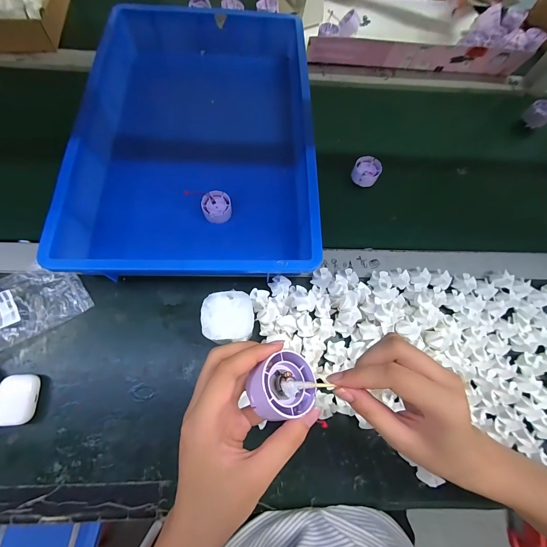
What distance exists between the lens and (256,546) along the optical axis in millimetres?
396

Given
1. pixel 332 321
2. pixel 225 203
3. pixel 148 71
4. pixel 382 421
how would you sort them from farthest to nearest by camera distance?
pixel 148 71 > pixel 225 203 > pixel 332 321 > pixel 382 421

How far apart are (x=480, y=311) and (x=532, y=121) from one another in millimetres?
473

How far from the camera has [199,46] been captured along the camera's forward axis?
587 millimetres

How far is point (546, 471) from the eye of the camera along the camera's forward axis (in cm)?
25.8

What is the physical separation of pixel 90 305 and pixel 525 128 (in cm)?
91.5

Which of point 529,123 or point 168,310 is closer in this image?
point 168,310

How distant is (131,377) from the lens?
0.38 m

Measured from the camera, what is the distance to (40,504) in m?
0.33

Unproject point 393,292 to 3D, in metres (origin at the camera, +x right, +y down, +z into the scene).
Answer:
(0.176, 0.028, 0.401)

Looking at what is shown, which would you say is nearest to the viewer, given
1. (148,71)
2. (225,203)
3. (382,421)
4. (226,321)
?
(382,421)

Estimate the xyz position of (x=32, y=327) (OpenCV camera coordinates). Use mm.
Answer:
(-340, 76, 387)

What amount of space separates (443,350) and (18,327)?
1.925 ft

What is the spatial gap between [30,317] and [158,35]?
586mm

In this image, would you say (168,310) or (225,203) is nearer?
(168,310)

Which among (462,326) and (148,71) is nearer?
(462,326)

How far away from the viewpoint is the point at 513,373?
1.264 ft

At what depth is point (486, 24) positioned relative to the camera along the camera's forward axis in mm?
663

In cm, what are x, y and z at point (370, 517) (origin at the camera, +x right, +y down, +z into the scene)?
(15.3, 38.4, 43.3)

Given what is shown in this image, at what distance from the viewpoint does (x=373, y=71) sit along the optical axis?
23.86 inches

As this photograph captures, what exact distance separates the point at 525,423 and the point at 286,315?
360 mm

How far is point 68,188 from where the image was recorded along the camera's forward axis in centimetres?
39.2

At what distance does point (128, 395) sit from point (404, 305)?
1.345 ft
